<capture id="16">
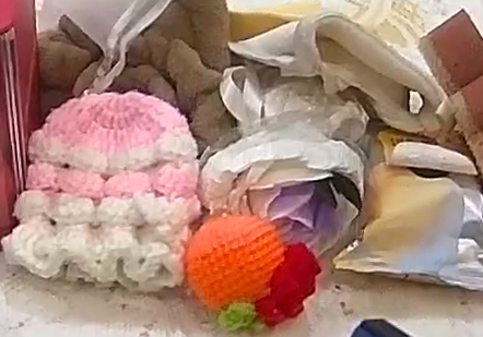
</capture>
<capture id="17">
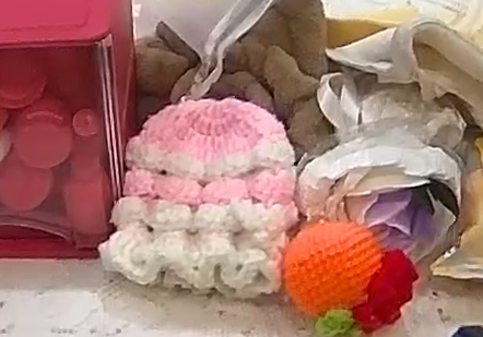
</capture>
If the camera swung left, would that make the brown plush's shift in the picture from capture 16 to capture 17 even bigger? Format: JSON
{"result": "yes"}
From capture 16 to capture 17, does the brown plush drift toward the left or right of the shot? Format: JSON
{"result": "right"}
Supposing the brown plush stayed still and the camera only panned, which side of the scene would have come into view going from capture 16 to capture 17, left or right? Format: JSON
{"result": "left"}
